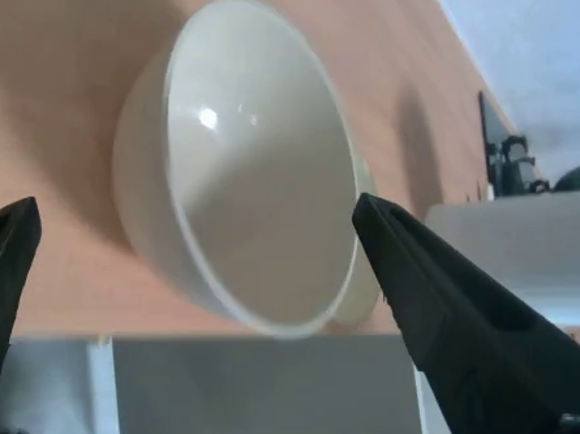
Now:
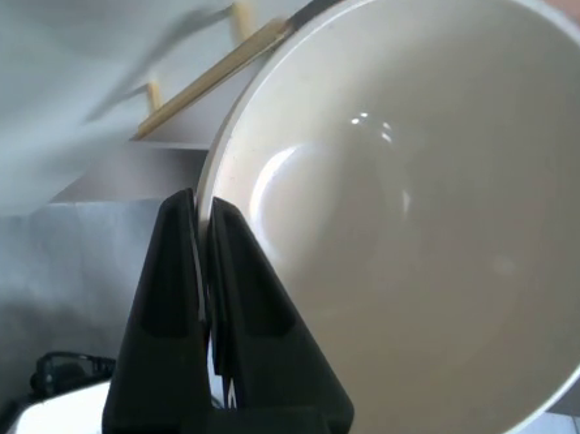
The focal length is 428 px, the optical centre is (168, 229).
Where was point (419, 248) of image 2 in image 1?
out of view
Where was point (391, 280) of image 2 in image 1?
out of view
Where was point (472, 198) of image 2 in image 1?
out of view
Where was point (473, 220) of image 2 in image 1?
out of view
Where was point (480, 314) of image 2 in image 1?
out of view
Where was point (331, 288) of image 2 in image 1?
out of view
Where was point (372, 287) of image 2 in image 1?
out of view
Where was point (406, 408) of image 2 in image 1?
out of view
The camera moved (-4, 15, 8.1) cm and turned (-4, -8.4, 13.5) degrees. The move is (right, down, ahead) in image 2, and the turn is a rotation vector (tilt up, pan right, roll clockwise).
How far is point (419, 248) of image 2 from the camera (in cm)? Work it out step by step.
Same point in image 1: out of view, so can't triangulate
Depth by eye ≈ 18.4 cm
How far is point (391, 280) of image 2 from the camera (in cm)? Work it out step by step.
Same point in image 1: out of view, so can't triangulate
Depth by eye ≈ 18.6 cm
